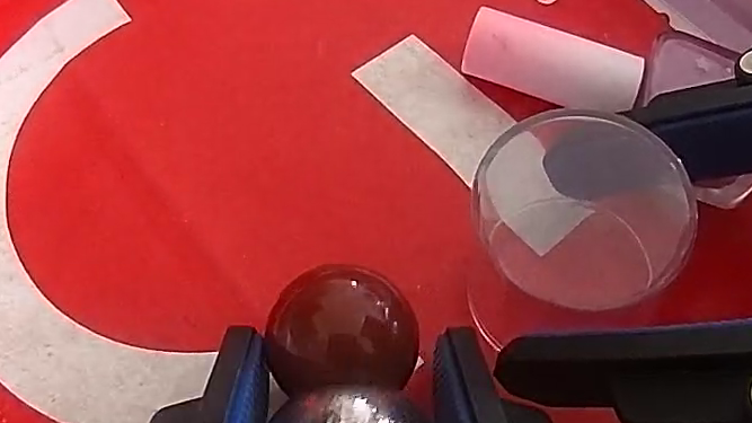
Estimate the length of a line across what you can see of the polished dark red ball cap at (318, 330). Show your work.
Physical span: about 2.5 cm
Edge pixels: (264, 333), (418, 325)
Span in the image = sqrt((418 - 264)^2 + (333 - 325)^2) = 154 px
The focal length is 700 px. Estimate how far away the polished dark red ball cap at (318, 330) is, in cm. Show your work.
Distance from the camera = focal length * physical span / span in the image = 700 * 2.5 / 154 = 11.4 cm
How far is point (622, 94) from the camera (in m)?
0.145
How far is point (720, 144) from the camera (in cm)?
11.7
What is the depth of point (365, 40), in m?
0.174
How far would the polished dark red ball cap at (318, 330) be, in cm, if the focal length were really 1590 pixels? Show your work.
Distance from the camera = focal length * physical span / span in the image = 1590 * 2.5 / 154 = 25.8 cm
